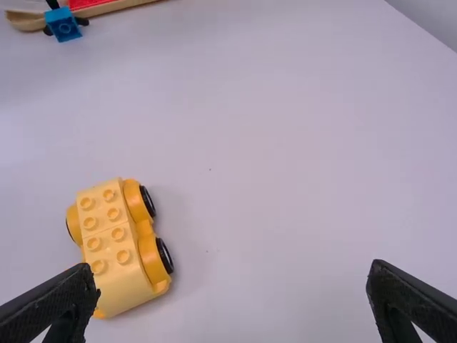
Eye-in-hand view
Question: Is the block at pixel 61,21 right of the gripper or left of it? Reply in plain English.
Answer: To grasp the block at pixel 61,21, the jaws have to slide left.

Question: How far ahead along the tool axis is the block at pixel 61,21 from the TCP? No need to be exact. Reply in plain English.
Answer: Ignoring sideways offset, the block at pixel 61,21 is ahead of the fingertips along the tool axis by 0.34 meters.

